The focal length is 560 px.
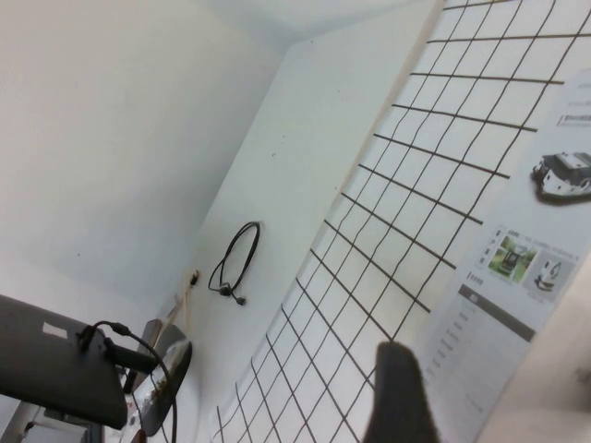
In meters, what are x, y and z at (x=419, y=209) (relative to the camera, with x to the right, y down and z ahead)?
(0.121, -0.023, 0.536)

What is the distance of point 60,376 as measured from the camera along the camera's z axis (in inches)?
32.98

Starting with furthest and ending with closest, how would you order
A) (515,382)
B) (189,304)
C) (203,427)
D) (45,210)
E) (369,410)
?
1. (45,210)
2. (189,304)
3. (203,427)
4. (369,410)
5. (515,382)

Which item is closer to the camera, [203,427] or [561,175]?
[561,175]

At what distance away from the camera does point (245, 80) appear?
4.417ft

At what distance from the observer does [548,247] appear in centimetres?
36.4

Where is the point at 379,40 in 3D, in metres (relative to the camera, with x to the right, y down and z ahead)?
(0.122, -0.274, 0.796)

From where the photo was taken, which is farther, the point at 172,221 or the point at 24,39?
the point at 172,221

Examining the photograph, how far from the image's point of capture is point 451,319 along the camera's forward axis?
430 millimetres

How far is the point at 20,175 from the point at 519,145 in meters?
1.16

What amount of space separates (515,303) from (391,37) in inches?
19.71

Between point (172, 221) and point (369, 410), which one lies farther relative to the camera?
point (172, 221)

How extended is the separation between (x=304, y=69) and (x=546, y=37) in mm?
650

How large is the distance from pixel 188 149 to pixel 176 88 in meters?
0.14

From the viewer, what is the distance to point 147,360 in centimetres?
104.3

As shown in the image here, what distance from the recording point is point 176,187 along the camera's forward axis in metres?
1.39

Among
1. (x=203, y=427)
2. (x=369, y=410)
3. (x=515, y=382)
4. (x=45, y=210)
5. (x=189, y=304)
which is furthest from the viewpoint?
(x=45, y=210)

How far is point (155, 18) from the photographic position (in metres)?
1.25

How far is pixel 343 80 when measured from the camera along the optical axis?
860 millimetres

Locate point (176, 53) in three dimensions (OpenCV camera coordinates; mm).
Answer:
(-267, -414, 1290)

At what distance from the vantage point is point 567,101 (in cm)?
41.1

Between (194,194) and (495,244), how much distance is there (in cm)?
107.3

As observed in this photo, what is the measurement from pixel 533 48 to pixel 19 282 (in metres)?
1.27
